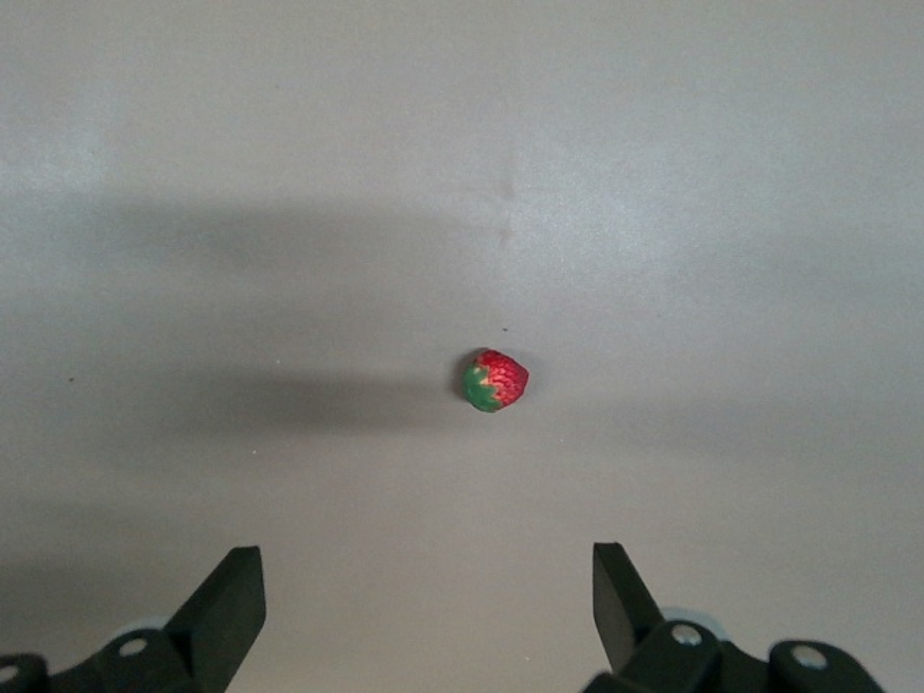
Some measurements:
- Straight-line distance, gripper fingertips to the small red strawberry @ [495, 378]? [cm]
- The distance from the fingertips to the small red strawberry @ [495, 378] is 13.7 cm.
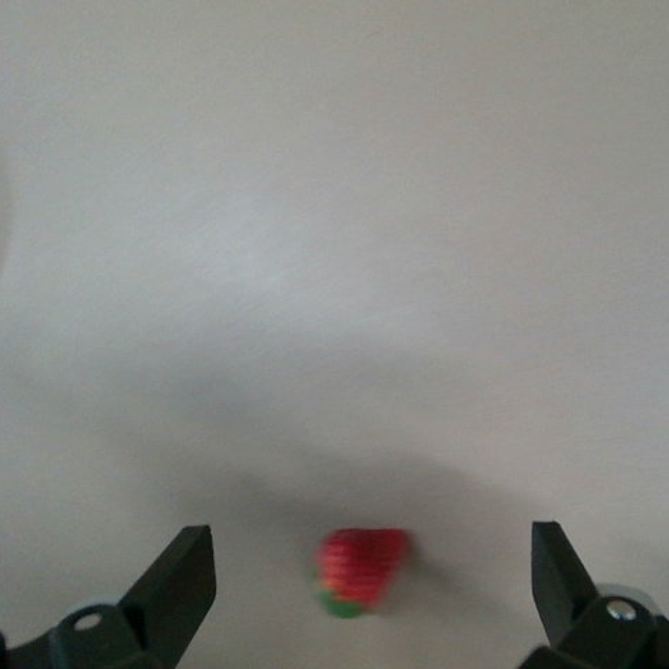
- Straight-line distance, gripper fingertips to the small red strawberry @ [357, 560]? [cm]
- The distance from the fingertips to the small red strawberry @ [357, 560] is 4.6 cm.
